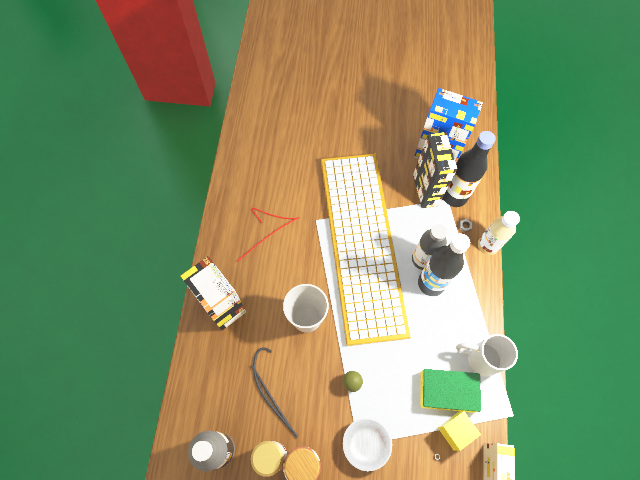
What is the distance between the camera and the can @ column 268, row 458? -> Approx. 80.6 cm
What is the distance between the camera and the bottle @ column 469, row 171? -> Approx. 99.3 cm
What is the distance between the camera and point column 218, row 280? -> Approx. 90.2 cm
